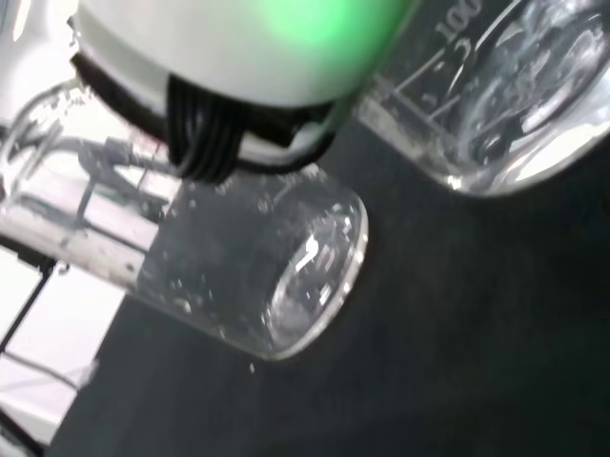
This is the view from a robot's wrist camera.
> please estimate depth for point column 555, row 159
0.12 meters
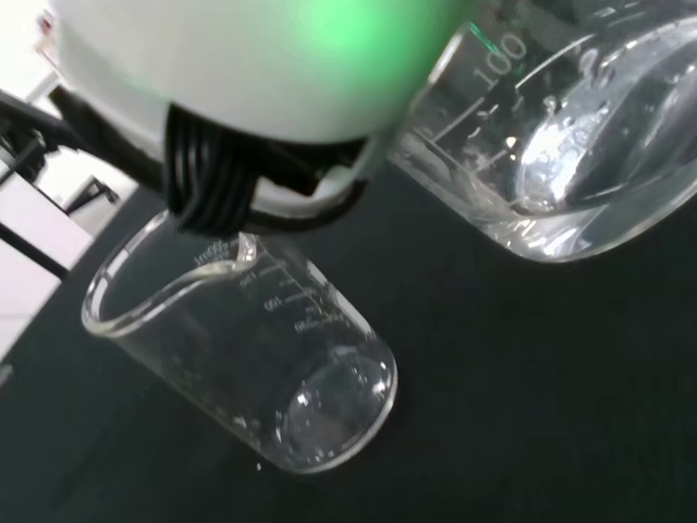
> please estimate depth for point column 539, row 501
0.18 meters
